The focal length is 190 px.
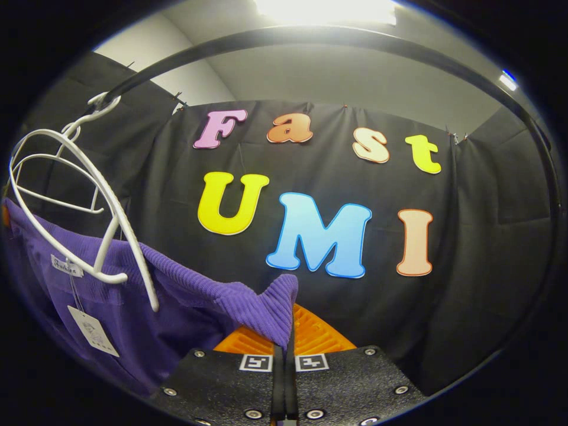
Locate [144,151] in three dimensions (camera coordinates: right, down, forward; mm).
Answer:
(-796, -406, 812)

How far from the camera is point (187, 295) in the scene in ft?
0.448

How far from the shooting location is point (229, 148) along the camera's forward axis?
0.826 meters

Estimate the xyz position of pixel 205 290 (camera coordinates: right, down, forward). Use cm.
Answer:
(-5.7, 6.2, 11.8)

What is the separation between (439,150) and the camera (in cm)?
71.2

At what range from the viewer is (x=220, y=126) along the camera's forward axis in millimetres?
880

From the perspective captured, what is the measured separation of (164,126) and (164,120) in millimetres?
111

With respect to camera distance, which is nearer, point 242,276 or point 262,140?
point 242,276

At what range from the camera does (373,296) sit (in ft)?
1.866

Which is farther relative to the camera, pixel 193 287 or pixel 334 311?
pixel 334 311

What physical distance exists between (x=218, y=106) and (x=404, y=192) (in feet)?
3.785

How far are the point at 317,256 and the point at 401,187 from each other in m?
0.481

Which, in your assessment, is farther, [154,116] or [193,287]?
[154,116]

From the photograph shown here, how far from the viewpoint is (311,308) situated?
0.573 m

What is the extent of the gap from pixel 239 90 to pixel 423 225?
10.023 feet

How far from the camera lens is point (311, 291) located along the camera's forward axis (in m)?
0.594

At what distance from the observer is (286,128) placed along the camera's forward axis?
2.803 ft

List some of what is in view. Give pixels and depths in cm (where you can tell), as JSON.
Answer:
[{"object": "purple garment", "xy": [170, 295], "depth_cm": 14.5}, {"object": "paper swing tag", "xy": [92, 331]}, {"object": "sewn-in white neck label", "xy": [67, 266]}, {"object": "black rail", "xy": [319, 38]}]
